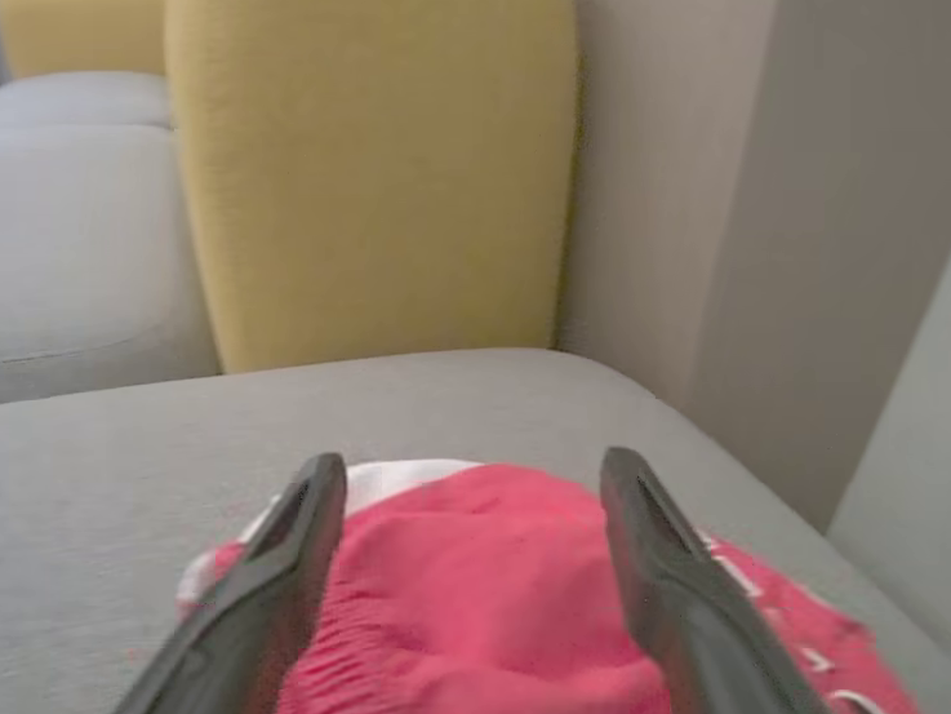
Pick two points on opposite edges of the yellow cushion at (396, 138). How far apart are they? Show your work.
Real size ≈ 29.5 cm
Edges: (182, 138), (573, 138)
Size in the image = 573 - 182 = 391 px
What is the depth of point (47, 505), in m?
0.283
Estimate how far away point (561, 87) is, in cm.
48.6
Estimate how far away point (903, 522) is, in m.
0.572
